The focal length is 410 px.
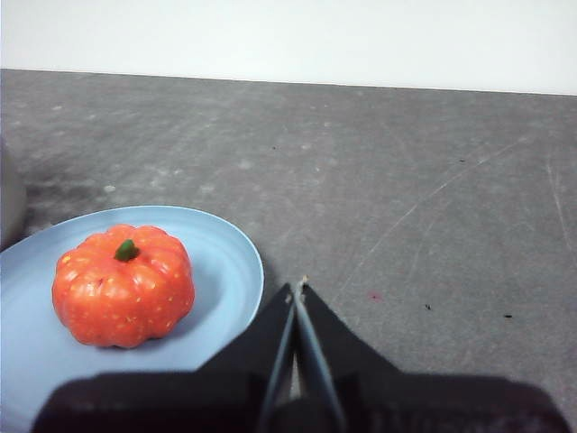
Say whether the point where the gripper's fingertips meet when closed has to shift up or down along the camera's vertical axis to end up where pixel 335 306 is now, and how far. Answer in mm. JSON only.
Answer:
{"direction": "down", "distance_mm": 39}

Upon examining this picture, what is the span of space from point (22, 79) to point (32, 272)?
0.637m

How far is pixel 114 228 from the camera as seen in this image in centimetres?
27.2

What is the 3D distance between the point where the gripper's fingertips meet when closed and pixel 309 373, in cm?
3.9

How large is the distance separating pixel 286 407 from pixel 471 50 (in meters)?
0.716

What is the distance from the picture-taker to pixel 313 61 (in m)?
0.728

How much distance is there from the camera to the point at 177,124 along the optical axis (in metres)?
0.578

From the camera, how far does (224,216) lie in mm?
383

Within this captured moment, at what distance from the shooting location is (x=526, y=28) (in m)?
0.635

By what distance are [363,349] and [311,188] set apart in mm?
342

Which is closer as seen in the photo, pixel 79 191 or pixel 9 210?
pixel 9 210

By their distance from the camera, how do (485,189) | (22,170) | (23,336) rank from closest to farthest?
(23,336) < (485,189) < (22,170)

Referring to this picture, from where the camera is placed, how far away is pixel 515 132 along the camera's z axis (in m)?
0.544

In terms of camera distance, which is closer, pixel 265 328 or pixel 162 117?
pixel 265 328

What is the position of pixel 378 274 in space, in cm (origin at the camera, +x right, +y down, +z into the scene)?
(6.4, 4.6, 31.5)

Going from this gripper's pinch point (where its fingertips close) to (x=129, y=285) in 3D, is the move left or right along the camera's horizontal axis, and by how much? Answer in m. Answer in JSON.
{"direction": "left", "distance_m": 0.093}

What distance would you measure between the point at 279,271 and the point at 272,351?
23.3 centimetres

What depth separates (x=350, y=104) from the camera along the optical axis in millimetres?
646

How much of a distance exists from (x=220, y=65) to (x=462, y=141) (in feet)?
1.528

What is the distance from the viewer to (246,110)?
2.048 ft

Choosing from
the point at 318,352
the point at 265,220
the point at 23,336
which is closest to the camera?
the point at 318,352

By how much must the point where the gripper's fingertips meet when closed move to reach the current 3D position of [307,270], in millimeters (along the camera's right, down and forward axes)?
(10, 17, 186)

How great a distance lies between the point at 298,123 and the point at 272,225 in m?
0.253

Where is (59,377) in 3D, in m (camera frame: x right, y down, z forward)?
(-0.140, 0.096, 0.241)

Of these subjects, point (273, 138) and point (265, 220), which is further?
point (273, 138)

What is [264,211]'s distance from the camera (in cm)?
39.0

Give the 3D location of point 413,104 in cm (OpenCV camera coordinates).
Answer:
(18.6, -17.6, 64.4)
